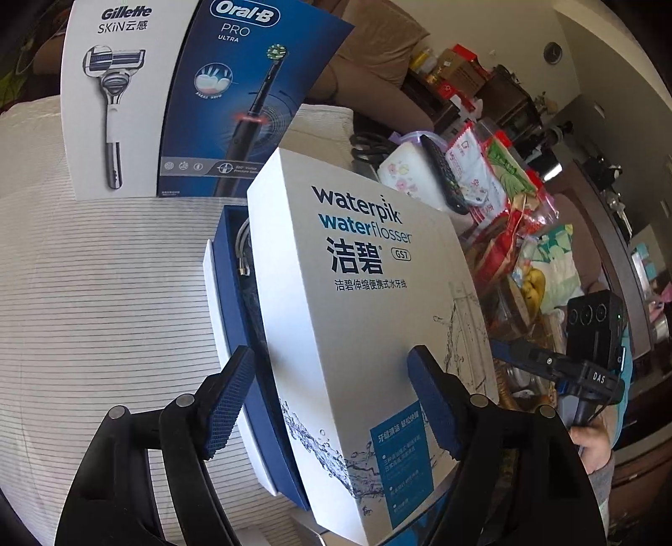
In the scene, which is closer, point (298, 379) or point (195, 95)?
point (298, 379)

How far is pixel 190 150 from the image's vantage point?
188 mm

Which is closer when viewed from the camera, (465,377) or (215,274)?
(465,377)

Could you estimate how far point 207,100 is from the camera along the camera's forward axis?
0.492ft

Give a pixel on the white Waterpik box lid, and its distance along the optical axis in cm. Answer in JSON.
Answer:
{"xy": [361, 319], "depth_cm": 10.8}

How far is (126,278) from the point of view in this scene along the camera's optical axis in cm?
17.0

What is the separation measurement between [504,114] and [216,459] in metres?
2.575

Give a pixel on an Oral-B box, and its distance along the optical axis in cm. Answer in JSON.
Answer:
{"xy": [248, 97], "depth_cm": 16.3}

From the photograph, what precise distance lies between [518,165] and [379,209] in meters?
0.474

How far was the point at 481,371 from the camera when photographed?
0.556ft

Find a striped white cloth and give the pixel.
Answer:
(105,315)

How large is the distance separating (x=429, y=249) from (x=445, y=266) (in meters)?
0.023

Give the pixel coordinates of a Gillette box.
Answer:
(114, 97)

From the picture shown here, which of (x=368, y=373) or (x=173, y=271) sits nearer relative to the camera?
(x=368, y=373)

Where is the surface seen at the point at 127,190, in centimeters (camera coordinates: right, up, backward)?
(-20.3, 8.9, -18.9)

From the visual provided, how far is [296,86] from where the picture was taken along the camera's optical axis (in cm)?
16.8

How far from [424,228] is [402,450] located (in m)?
0.146

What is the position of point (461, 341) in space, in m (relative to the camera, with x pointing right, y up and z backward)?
(0.091, -0.044, -0.160)

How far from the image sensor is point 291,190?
10.8 cm

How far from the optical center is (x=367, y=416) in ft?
0.301

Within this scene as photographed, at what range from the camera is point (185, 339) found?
0.594 feet
